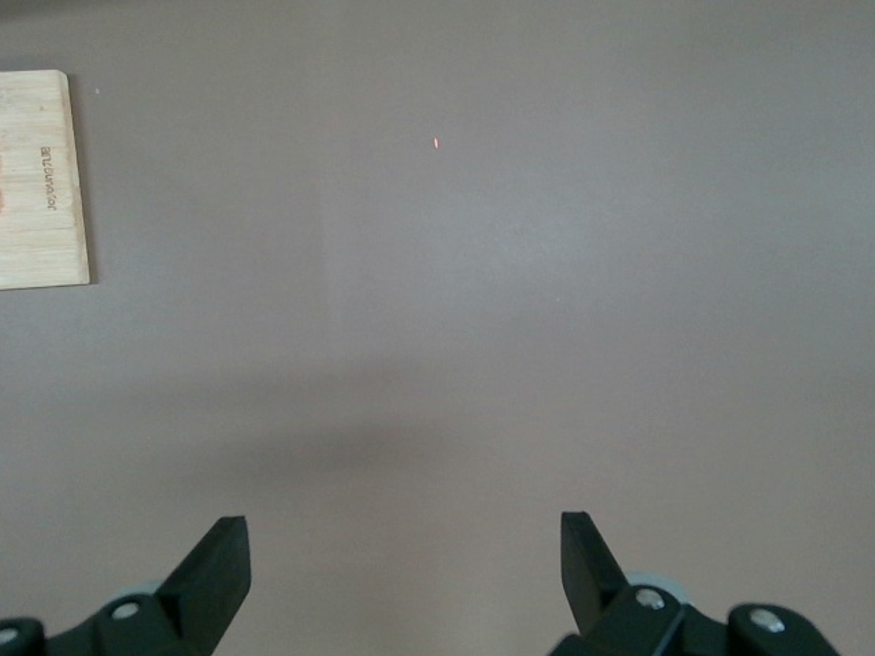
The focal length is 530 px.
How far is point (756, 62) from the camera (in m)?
0.60
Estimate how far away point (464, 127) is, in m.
0.61
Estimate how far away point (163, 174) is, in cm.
60.6
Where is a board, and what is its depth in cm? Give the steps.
Position in the image: (44, 253)
Edges: (44, 71), (44, 286)
Span in pixels = 286 − 71 = 215 px
True span ≈ 23.7 cm
Depth = focal length × true span ÷ span in pixels = 530 × 23.7 ÷ 215 = 58.4 cm
